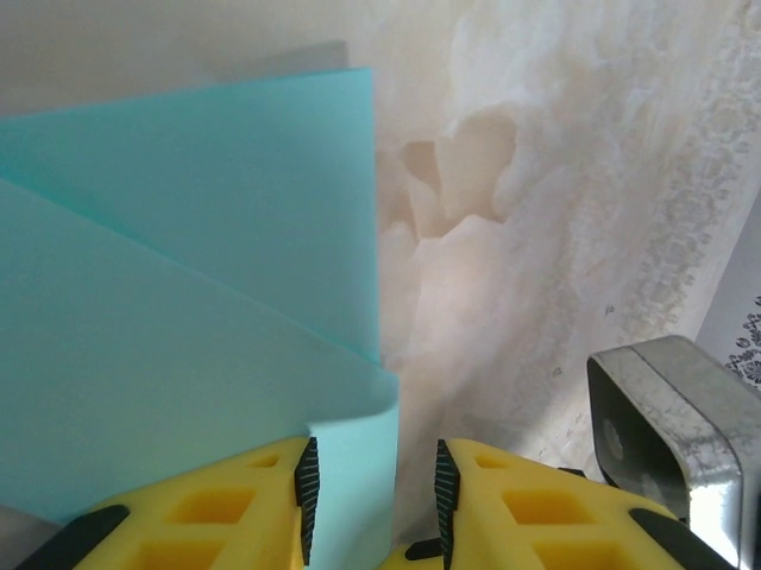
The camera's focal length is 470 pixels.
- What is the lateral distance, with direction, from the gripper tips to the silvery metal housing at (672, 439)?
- Maybe 55 mm right.
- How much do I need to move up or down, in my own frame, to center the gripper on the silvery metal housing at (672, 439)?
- 9 mm up relative to the gripper axis.
